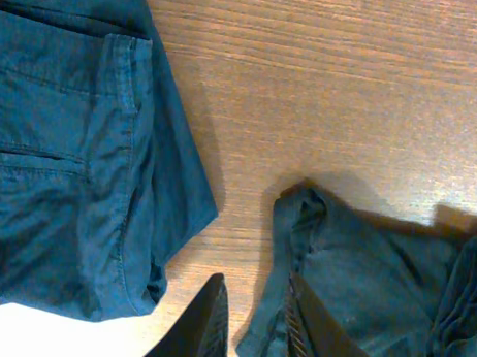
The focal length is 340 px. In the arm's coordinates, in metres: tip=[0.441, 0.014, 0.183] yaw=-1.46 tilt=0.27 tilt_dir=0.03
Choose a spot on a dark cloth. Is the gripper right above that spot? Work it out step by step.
Dark cloth: pixel (70, 201)
Where the gripper would land: (252, 169)
Gap right in the picture ≈ -0.144 m
Gap up in the picture ≈ -0.023 m
Picture right, in the arm's axes = (cos(yaw), sin(yaw)) = (cos(-1.46), sin(-1.46)) = (0.111, -0.994)
Picture up, in the arm's axes = (-sin(yaw), cos(yaw)) = (0.994, 0.111)
Move = gap right · picture right + gap up · picture up = -0.144 · (0.111, -0.994) + (-0.023) · (0.994, 0.111) = (-0.039, 0.141) m
Target = tip + move = (0.441, 0.014) + (-0.039, 0.141) = (0.402, 0.155) m
Length of the move = √((-0.039)² + 0.141²) = 0.146 m
Lined up (within 0.02 m)? 0.146 ≥ 0.02, so no
